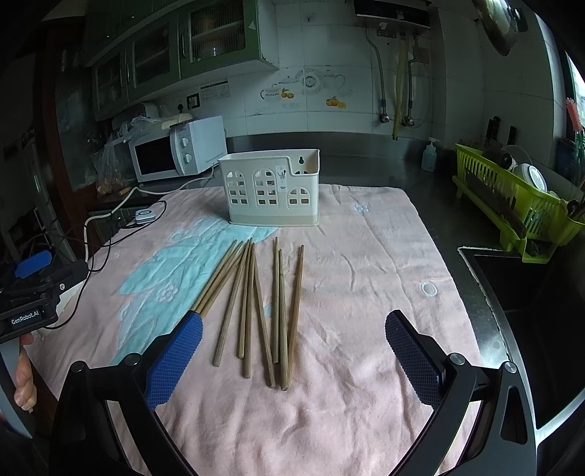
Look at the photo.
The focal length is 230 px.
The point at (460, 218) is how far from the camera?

Estimated at 490 mm.

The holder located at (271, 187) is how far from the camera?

Estimated at 412 mm.

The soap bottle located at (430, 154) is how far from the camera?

Estimated at 813 mm.

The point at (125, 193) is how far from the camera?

Estimated at 906 mm.

